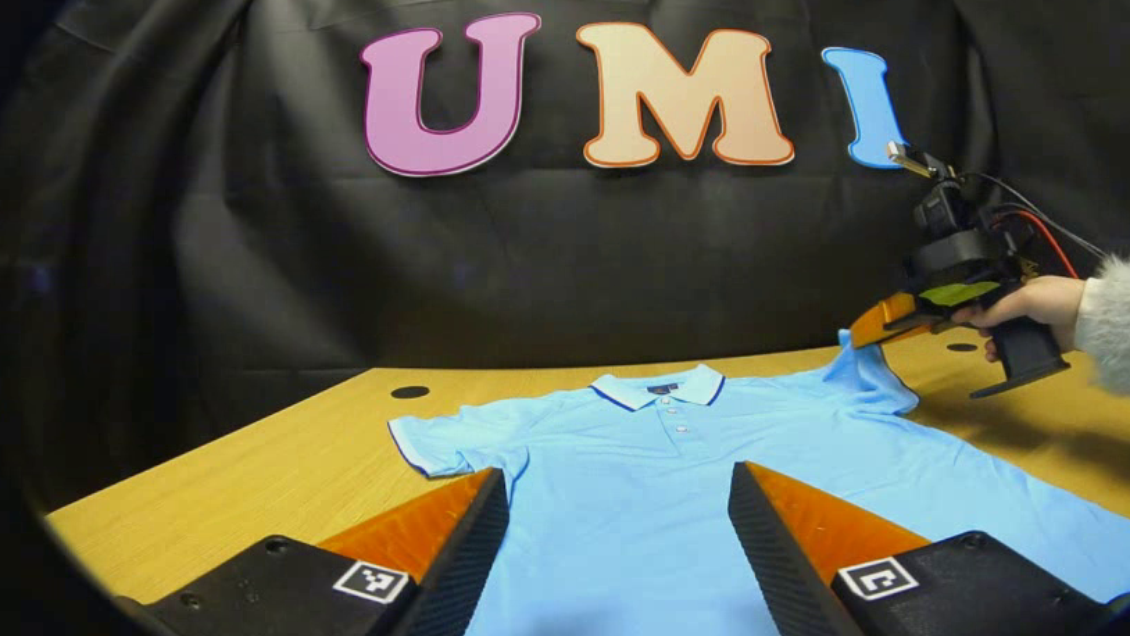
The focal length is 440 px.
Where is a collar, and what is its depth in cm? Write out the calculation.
Location: (697, 383)
Edges: (598, 392), (722, 383)
Apparent size = √((722 − 598)² + (392 − 383)²) = 124 px
Physical size ≈ 14.2 cm
Distance from the camera = focal length × physical size / apparent size = 440 × 14.2 / 124 = 50.4 cm
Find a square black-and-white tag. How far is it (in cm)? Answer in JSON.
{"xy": [371, 581], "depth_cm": 6.0}
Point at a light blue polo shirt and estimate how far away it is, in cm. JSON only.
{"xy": [623, 488], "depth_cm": 26.9}
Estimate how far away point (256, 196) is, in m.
0.584
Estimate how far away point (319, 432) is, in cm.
35.8
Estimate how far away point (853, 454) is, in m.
0.272
